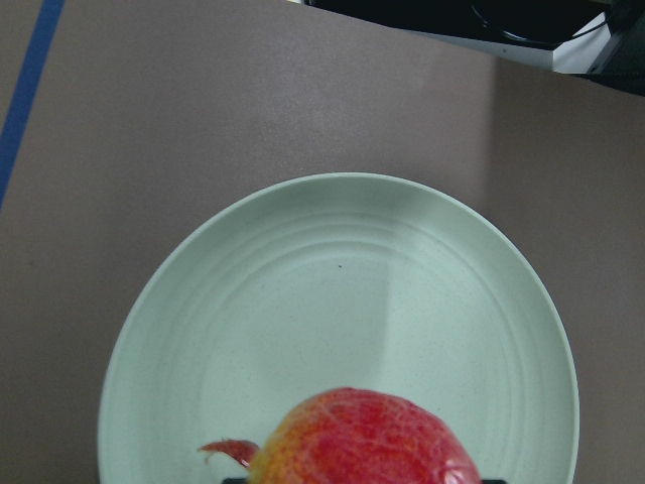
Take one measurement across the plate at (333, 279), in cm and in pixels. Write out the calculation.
Real size: about 21.7 cm
Edges: (123, 328), (562, 328)
Apparent size = 562 - 123 = 439 px
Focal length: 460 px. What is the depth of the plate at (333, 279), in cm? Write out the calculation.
Depth = focal length * real size / apparent size = 460 * 21.7 / 439 = 22.7 cm
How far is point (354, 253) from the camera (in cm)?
25.2
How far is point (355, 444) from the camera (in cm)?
17.8
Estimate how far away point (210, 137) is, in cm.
25.1
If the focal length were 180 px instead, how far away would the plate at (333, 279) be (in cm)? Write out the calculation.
Depth = focal length * real size / apparent size = 180 * 21.7 / 439 = 8.9 cm
